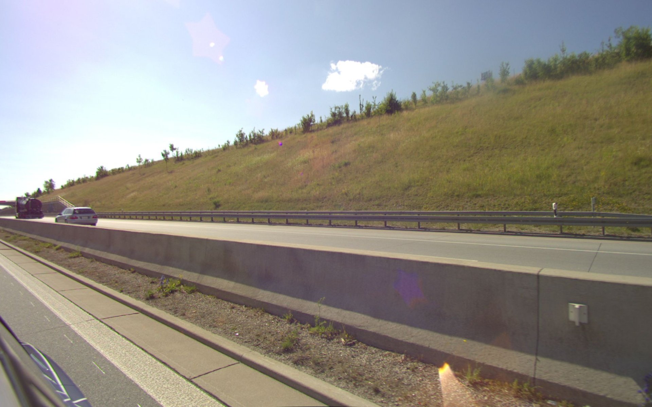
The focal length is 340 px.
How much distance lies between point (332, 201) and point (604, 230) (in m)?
16.5

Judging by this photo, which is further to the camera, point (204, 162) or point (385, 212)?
point (204, 162)

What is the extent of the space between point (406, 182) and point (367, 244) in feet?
44.5

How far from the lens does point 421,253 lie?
9.12 meters

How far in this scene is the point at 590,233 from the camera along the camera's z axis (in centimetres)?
1289

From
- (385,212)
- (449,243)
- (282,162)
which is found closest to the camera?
(449,243)

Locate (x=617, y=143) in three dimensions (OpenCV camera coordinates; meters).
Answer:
(16.28, -3.14, 18.59)

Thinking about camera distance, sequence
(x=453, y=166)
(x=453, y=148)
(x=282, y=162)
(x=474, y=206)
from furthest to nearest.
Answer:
(x=282, y=162), (x=453, y=148), (x=453, y=166), (x=474, y=206)

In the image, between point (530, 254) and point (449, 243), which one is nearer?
point (530, 254)

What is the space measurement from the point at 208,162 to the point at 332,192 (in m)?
50.6

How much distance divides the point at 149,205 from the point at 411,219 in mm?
43124

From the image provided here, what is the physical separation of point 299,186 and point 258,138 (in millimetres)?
40464

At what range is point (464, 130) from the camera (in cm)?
3025

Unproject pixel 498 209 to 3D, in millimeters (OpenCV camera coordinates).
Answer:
(9051, 365, 17266)

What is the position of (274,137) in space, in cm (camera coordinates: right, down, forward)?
(-907, -1238, 6615)

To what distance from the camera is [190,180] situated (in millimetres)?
56891

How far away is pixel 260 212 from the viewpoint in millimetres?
29736

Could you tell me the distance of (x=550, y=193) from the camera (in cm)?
1674

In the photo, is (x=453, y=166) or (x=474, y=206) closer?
(x=474, y=206)

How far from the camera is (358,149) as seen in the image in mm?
36549

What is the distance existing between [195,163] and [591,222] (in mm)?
75240

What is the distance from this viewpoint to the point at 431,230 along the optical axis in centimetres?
1673

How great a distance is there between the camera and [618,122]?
2084 cm
